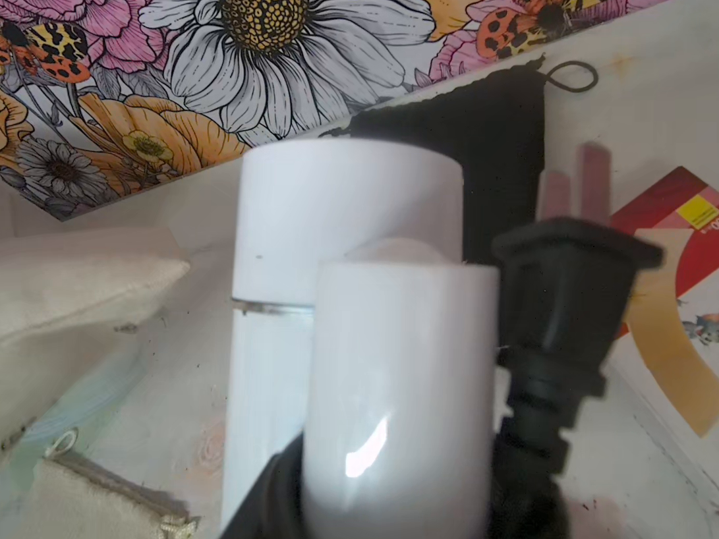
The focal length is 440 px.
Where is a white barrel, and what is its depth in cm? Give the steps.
Position in the image: (398, 426)
Edges: (308, 415), (491, 423)
Size in pixels = √((491 - 308)² + (423 - 415)²) = 183 px
Physical size ≈ 3.0 cm
Depth = focal length × physical size / size in pixels = 440 × 3.0 / 183 = 7.2 cm
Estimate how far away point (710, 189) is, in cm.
24.8
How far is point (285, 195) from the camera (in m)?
0.090
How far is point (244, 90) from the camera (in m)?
0.527
